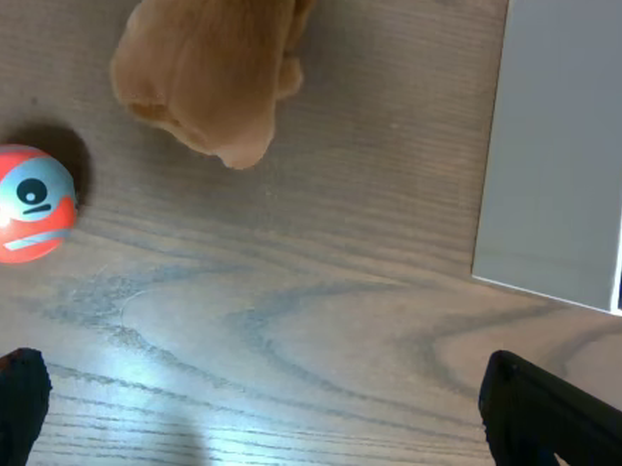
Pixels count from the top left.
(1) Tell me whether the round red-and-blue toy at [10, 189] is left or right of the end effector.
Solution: Left
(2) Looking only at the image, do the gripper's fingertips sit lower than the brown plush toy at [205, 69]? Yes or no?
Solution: Yes
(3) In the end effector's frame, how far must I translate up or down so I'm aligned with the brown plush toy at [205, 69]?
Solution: Up: 4.0 centimetres
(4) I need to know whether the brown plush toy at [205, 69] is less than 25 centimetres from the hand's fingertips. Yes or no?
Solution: Yes
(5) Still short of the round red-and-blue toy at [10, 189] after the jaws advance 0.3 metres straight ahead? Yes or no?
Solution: No
